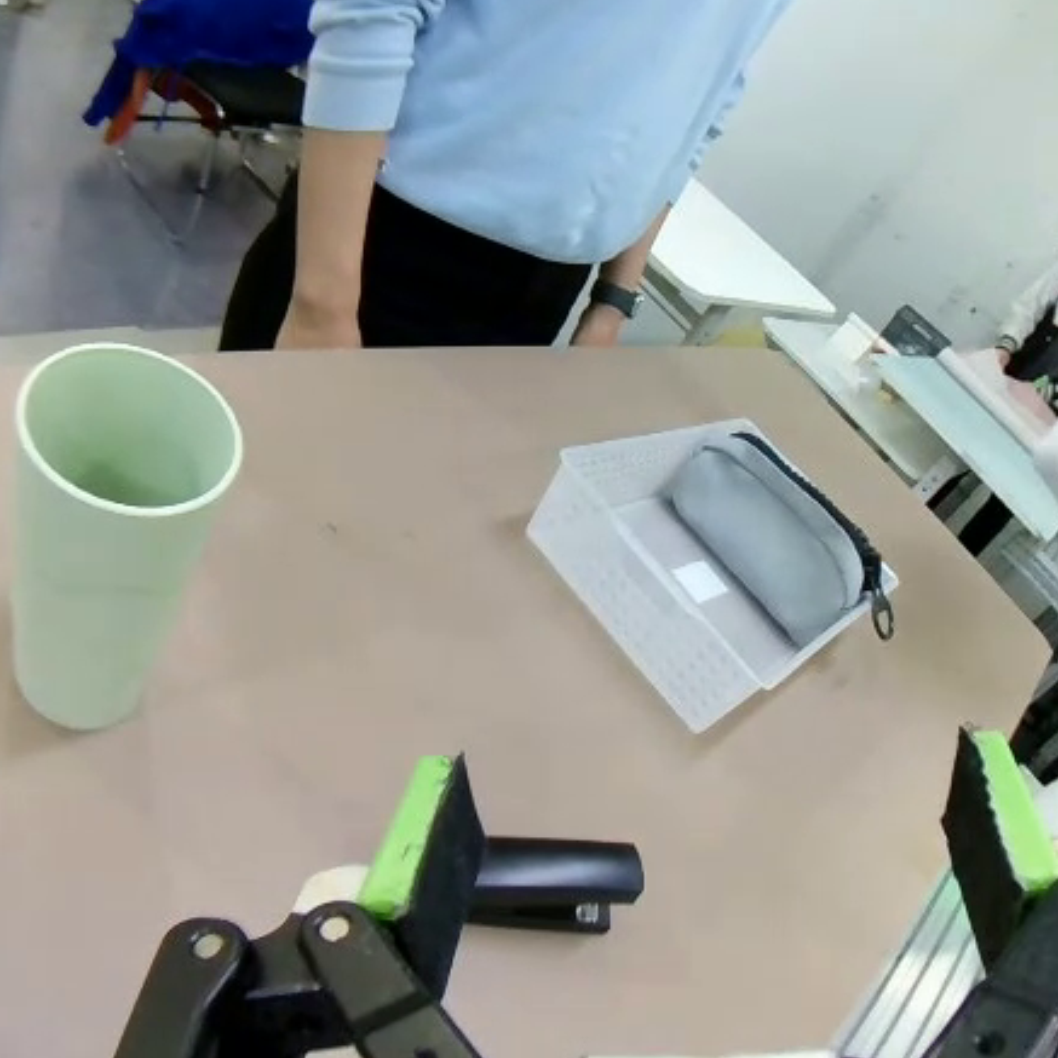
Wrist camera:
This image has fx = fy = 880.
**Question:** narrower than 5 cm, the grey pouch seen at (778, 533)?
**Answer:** no

